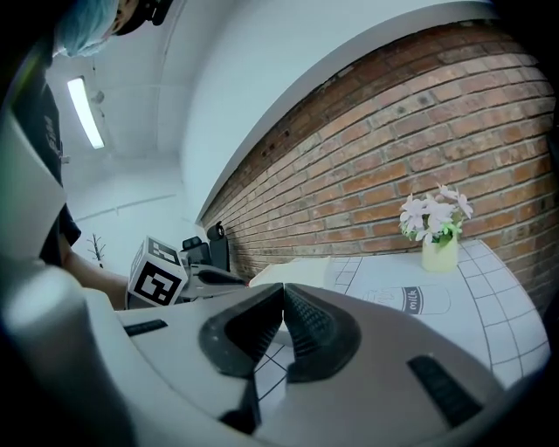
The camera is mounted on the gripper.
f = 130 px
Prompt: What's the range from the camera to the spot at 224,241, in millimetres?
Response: It's roughly 1157 mm from the lens.

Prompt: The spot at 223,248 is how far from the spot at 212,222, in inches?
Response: Close to 33.8 in.

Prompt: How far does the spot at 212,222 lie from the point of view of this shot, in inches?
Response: About 72.2 in.

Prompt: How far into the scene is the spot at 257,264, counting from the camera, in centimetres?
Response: 113.3 cm.

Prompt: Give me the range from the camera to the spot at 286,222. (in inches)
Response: Its depth is about 29.1 in.

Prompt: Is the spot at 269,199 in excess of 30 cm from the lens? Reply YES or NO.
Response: YES

